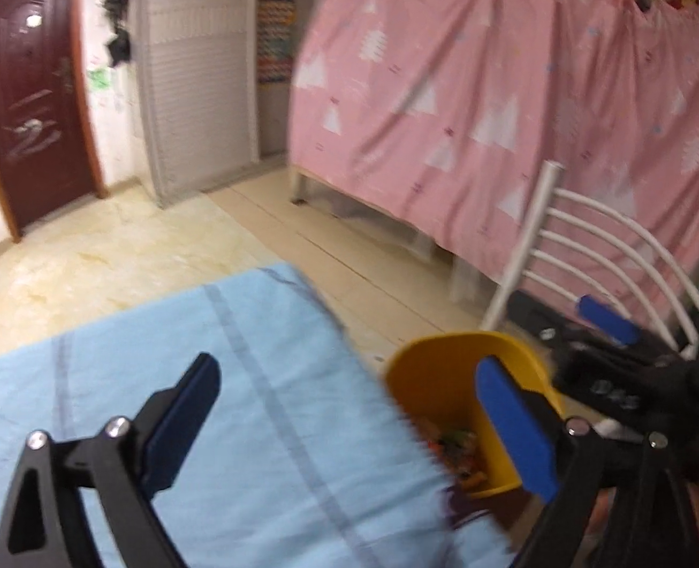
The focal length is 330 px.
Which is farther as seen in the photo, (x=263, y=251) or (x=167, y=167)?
(x=167, y=167)

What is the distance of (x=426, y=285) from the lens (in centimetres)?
147.3

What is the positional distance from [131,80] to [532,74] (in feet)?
6.559

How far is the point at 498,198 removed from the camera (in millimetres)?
1093

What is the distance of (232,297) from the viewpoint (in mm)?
280

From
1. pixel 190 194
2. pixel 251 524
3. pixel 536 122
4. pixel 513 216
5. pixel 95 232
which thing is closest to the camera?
pixel 251 524

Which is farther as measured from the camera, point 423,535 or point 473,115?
point 473,115

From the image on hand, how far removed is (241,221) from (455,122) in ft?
4.046

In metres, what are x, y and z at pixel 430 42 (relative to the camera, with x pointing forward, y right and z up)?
(1.030, 0.325, 0.959)

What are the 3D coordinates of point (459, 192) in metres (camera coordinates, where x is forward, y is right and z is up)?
(1.192, 0.426, 0.351)

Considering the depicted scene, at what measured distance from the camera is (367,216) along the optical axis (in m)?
1.819

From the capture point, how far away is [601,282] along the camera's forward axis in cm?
92.0

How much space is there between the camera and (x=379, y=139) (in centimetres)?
134.9

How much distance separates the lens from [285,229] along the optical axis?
5.682 feet

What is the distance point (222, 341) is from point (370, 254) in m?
1.404

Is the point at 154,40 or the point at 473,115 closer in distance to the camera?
the point at 473,115

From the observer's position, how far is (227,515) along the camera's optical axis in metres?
0.147

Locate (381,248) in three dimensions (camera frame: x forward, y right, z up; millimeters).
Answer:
(1652, 163, 178)

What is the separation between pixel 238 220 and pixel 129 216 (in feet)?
2.612

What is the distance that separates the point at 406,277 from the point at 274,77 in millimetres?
1662

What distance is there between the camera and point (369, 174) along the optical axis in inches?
57.07

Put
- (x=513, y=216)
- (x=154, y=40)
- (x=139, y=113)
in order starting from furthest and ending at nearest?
(x=139, y=113)
(x=154, y=40)
(x=513, y=216)

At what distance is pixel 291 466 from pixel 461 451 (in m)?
0.401
